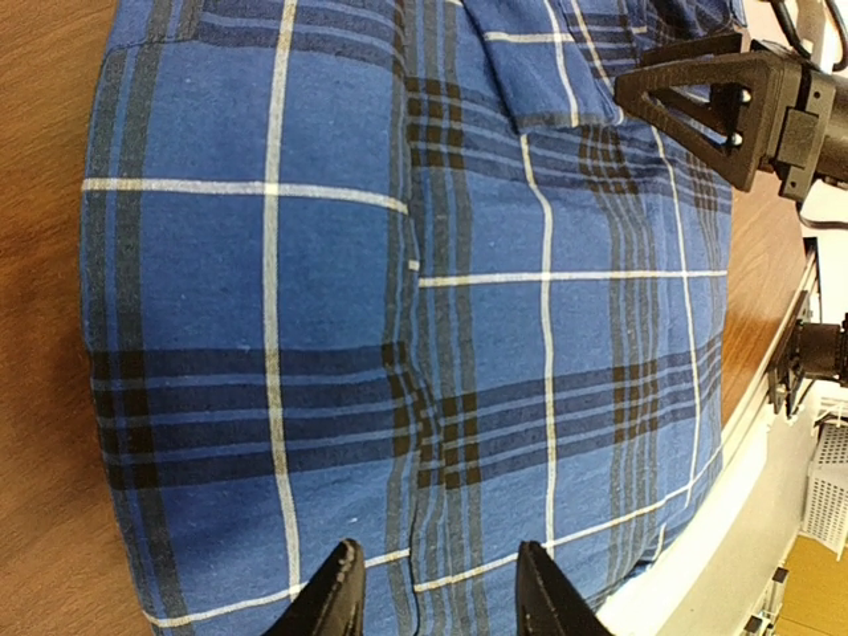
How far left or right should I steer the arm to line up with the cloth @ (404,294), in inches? left: 0.5
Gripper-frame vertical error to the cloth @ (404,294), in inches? up: 1.5
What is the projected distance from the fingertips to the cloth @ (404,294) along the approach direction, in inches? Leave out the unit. 2.9
